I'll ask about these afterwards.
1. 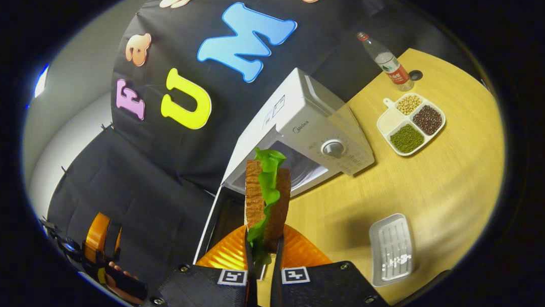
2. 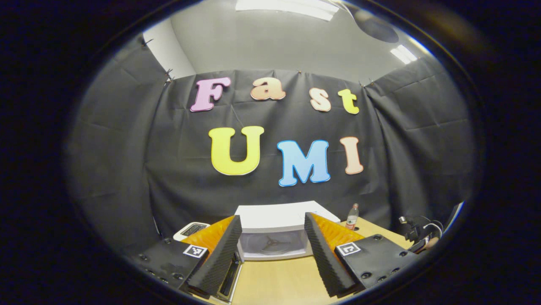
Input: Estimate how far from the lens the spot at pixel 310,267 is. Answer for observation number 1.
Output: Looks like 0.061 m.
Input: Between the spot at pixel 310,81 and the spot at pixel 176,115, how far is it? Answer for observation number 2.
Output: It's about 1.117 m.
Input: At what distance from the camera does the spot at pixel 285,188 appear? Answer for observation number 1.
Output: 0.114 m, roughly.
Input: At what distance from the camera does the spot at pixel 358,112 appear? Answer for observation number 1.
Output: Close to 0.472 m.
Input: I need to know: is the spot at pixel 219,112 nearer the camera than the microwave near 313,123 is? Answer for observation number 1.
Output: No.
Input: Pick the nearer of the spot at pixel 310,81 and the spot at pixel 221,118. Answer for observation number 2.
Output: It's the spot at pixel 221,118.
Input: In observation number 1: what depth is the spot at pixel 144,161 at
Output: Around 0.819 m.
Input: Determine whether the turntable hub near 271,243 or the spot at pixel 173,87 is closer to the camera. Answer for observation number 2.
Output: That's the turntable hub near 271,243.
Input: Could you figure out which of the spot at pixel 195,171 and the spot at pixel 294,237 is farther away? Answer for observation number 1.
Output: I think the spot at pixel 195,171.
